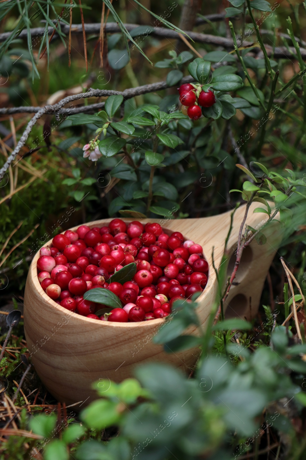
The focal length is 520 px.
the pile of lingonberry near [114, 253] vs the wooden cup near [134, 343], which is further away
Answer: The pile of lingonberry, it's more distant.
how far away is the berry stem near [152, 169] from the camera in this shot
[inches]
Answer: Looks like 10.6 inches.
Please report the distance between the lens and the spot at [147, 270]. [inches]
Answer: Roughly 9.9 inches from the viewpoint.
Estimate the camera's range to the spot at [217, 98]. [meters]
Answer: That's 0.258 meters.
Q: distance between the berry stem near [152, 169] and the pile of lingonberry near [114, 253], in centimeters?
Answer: Roughly 5.0 centimeters in a straight line.
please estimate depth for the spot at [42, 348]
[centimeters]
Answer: Somewhere near 22.8 centimeters.
